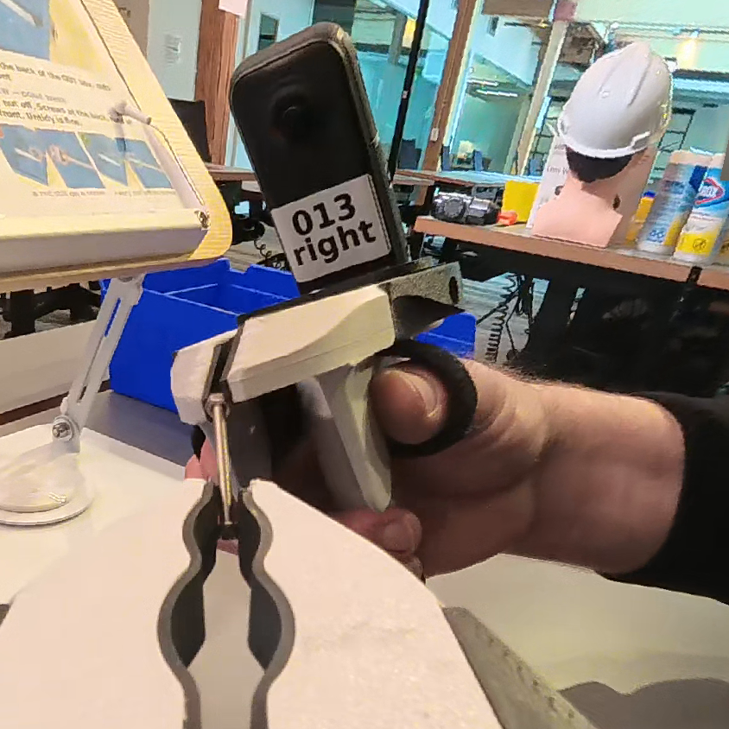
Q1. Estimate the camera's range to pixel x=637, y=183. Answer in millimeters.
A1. 1926 mm.

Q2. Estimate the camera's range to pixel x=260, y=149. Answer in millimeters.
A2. 277 mm.

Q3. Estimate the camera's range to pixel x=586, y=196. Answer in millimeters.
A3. 1882 mm.

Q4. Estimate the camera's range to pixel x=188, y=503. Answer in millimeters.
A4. 111 mm.

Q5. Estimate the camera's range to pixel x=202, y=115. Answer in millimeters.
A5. 4134 mm.

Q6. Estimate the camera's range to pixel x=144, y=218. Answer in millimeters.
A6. 393 mm.

